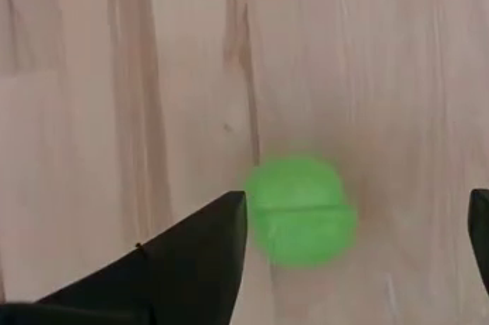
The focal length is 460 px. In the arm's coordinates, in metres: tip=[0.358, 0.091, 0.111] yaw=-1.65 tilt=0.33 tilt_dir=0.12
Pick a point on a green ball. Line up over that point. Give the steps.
Green ball: at (298, 209)
Where the gripper would land: (349, 160)
Offset right in the image ≈ -0.022 m
Offset up in the image ≈ -0.017 m
Image right, in the arm's axes = (cos(yaw), sin(yaw)) = (cos(-1.65), sin(-1.65)) = (-0.079, -0.997)
Image up, in the arm's axes = (-sin(yaw), cos(yaw)) = (0.997, -0.079)
Move = offset right × image right + offset up × image up = -0.022 × (-0.079, -0.997) + (-0.017) × (0.997, -0.079) = (-0.015, 0.023) m
Goal = tip + move = (0.358, 0.091) + (-0.015, 0.023) = (0.343, 0.114) m
Distance to move = √((-0.015)² + 0.023²) = 0.027 m
Lined up before moving (within 0.02 m)? 0.027 ≥ 0.02, so no
